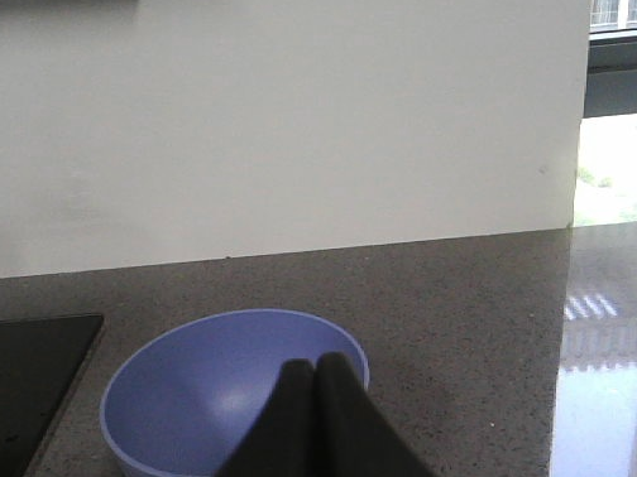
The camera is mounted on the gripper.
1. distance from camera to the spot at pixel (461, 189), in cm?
Roughly 65.2 cm from the viewpoint.
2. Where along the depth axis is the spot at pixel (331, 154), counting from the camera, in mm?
It's 628 mm away.
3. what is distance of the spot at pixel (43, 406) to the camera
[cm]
It's roughly 45.2 cm from the lens.
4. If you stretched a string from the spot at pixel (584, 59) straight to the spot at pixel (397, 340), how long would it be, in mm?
They're about 336 mm apart.
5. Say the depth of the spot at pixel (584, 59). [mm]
It's about 602 mm away.
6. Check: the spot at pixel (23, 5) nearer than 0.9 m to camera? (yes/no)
Yes
